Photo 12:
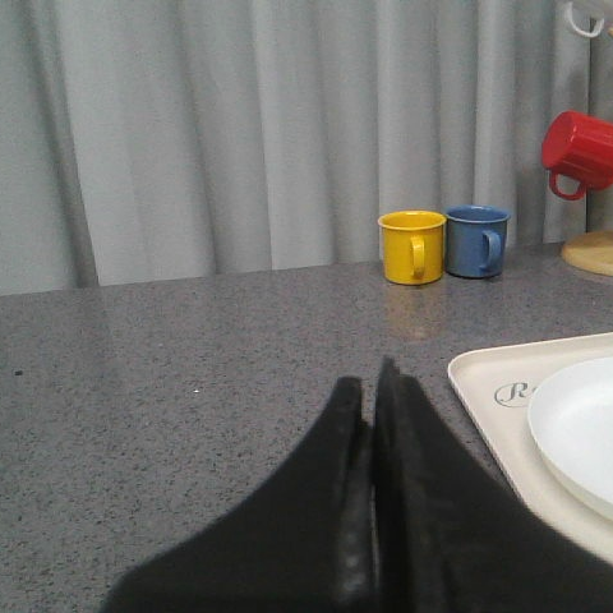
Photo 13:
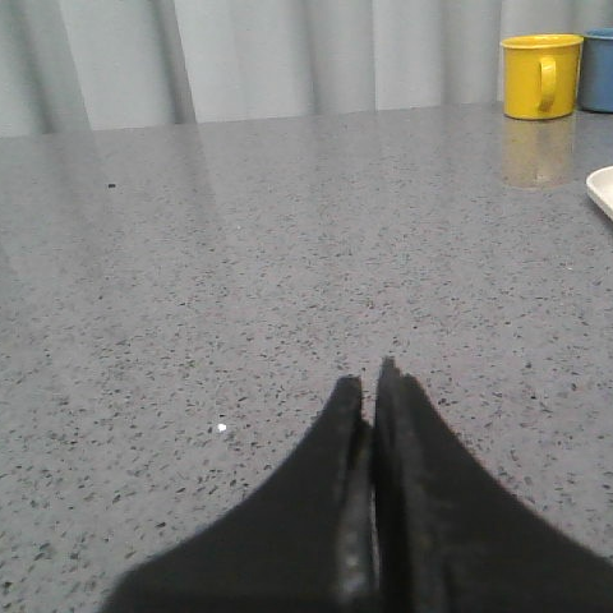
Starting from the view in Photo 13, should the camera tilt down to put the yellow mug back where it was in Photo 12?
No
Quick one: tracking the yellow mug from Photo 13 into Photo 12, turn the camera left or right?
Left
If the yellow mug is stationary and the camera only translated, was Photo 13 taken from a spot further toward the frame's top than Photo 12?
No
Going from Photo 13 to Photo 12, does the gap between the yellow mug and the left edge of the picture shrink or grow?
Shrink
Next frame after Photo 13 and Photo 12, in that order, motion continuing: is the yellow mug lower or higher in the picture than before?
Lower
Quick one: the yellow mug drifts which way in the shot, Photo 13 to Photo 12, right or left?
Left
